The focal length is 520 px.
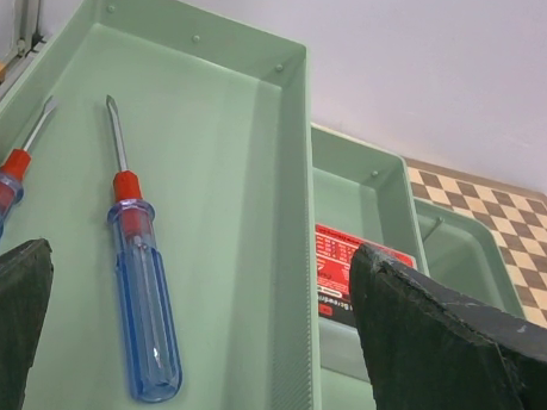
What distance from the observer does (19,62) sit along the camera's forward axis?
0.670 m

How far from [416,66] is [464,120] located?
0.379ft

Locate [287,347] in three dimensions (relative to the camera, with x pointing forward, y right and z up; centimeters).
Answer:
(23.7, 0.5, -6.4)

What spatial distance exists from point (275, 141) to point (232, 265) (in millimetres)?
117

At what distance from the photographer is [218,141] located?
0.341 meters

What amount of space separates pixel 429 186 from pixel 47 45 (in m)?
0.570

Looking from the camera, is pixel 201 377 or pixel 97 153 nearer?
pixel 201 377

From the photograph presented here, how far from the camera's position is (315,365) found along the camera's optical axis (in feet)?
0.685

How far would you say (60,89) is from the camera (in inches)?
12.20

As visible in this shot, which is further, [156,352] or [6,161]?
[6,161]

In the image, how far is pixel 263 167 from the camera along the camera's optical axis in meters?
0.340

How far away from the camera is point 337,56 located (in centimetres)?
71.8

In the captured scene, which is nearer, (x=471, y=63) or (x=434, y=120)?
(x=471, y=63)

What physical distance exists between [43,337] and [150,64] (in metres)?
0.231

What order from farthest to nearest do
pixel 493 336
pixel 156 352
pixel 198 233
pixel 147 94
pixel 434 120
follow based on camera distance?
pixel 434 120 → pixel 147 94 → pixel 198 233 → pixel 156 352 → pixel 493 336

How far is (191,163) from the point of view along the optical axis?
31.3 centimetres

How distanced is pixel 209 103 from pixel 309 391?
0.227 m

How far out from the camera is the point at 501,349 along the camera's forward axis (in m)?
0.083

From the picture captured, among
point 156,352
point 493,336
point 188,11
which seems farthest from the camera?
point 188,11

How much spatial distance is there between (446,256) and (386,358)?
0.470 m

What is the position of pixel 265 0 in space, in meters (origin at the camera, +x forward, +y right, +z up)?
(0.667, -0.012, 0.266)

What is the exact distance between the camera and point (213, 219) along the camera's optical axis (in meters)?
0.290

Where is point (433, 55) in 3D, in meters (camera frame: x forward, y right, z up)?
(0.710, 0.207, 0.198)
